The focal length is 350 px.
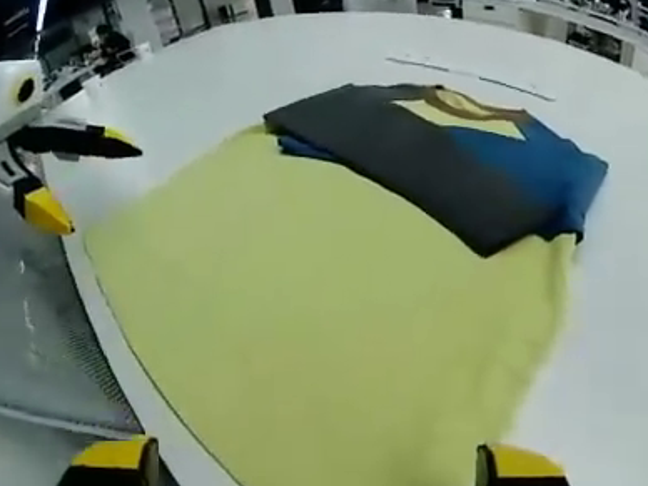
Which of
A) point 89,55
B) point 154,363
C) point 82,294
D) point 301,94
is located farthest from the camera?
point 89,55

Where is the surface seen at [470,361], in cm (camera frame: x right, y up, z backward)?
(7.6, -5.9, -16.3)

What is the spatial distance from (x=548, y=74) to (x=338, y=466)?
671 millimetres

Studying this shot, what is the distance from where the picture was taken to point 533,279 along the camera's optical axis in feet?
0.632

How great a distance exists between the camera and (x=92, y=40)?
399.0cm

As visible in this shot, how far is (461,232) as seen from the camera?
22.9 centimetres

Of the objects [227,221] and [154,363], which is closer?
[154,363]

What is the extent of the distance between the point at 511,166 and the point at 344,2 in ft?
8.123

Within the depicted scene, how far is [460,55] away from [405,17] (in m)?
0.533

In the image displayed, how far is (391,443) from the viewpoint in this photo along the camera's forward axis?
140 mm

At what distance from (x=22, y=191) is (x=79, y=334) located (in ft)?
0.410

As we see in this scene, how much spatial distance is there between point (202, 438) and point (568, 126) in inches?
18.81

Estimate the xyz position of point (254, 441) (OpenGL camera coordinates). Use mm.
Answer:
(-33, -95, -148)

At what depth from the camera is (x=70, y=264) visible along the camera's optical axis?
0.914ft

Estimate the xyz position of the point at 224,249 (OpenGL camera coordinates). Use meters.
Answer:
(-0.072, -0.004, -0.251)

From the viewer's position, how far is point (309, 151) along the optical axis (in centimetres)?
33.2

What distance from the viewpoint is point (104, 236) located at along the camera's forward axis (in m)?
0.294

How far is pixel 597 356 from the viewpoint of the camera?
0.149 m

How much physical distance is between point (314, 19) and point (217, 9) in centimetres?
496.6

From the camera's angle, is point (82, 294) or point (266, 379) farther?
point (82, 294)

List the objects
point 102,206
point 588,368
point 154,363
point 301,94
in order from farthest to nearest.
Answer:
point 301,94, point 102,206, point 154,363, point 588,368

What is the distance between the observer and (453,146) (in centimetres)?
30.6

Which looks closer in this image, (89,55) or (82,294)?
(82,294)
